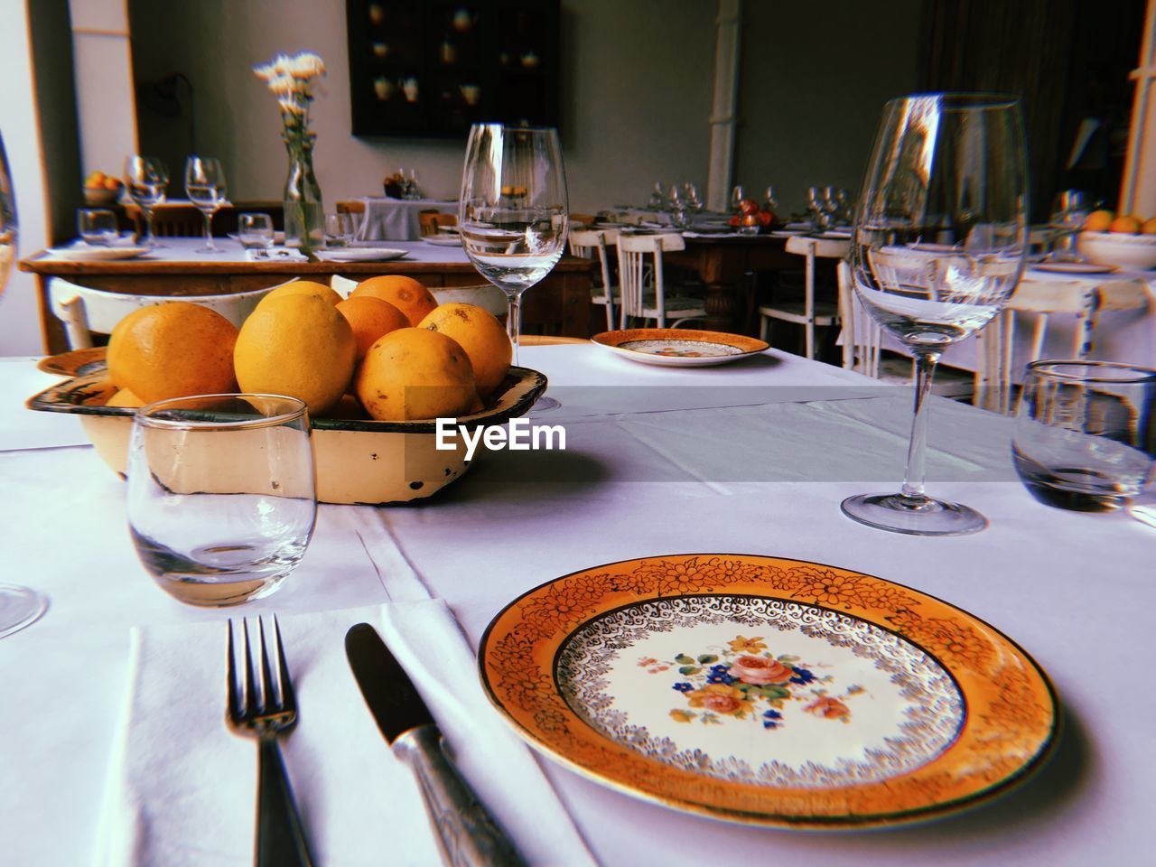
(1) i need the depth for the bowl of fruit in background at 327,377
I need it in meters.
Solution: Looks like 0.647 m.
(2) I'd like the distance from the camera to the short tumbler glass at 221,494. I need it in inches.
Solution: I'd estimate 21.0 in.
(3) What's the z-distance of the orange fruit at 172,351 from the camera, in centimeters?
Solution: Estimated at 65.0 cm.
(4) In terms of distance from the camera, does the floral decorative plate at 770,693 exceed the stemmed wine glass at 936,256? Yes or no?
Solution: no
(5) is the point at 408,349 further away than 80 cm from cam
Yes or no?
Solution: no
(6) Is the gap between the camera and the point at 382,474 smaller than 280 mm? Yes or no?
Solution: no
